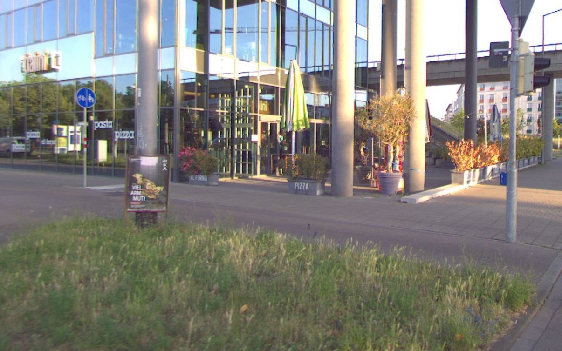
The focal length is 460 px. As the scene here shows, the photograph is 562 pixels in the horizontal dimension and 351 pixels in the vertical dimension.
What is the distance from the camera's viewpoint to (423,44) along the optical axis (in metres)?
12.4

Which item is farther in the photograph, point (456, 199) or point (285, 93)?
point (285, 93)

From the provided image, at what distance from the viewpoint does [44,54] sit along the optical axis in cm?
2070

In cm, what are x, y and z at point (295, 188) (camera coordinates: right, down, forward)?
(44, 34, 1314)

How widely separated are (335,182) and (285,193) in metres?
1.37

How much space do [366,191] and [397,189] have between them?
1406 mm

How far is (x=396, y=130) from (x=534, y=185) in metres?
4.64

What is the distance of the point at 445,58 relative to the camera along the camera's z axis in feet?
102

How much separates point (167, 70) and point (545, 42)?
77.6 ft

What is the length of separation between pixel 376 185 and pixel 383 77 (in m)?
4.33

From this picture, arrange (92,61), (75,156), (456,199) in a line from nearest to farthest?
(456,199) < (92,61) < (75,156)

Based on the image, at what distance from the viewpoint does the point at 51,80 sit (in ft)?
69.1

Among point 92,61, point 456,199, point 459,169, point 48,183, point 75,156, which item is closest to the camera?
point 456,199

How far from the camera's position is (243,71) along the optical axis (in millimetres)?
18378

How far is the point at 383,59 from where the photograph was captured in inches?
664

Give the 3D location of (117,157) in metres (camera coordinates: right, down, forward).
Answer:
(-10.23, -1.18, 31.00)

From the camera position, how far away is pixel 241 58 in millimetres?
18264

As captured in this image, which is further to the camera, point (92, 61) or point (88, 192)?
point (92, 61)

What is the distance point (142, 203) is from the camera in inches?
311

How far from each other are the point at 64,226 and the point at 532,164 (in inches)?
887

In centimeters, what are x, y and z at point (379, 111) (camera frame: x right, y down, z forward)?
(275, -173, 1259)

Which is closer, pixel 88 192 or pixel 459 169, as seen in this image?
pixel 88 192

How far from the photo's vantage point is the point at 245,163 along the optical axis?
2974 cm
